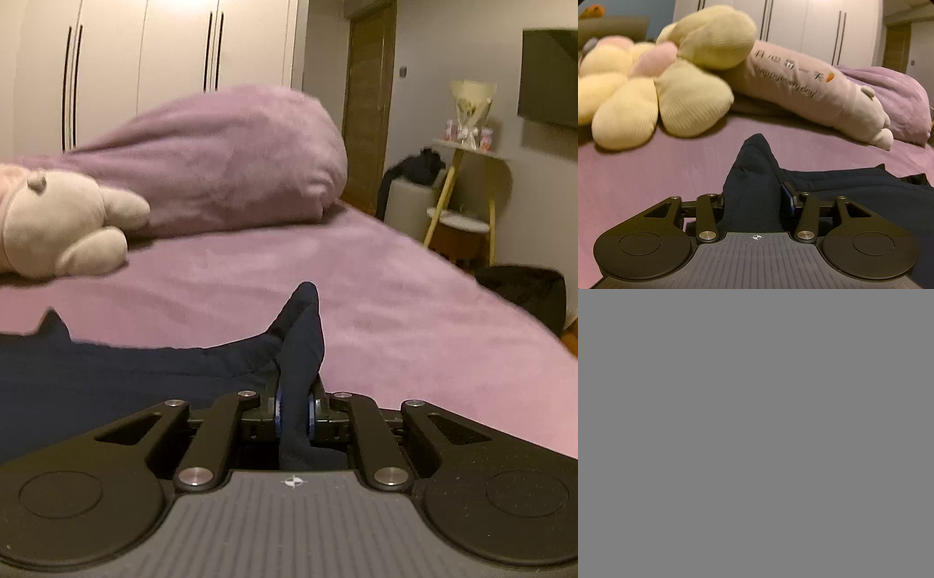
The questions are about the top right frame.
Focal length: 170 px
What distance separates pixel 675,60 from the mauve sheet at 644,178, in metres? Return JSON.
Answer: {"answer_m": 0.285}
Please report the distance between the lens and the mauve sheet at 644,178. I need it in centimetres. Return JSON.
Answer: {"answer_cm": 18.8}
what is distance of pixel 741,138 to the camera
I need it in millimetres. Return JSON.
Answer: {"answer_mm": 305}
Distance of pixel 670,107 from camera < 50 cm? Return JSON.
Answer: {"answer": true}
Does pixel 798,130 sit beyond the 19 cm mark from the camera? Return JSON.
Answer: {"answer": true}
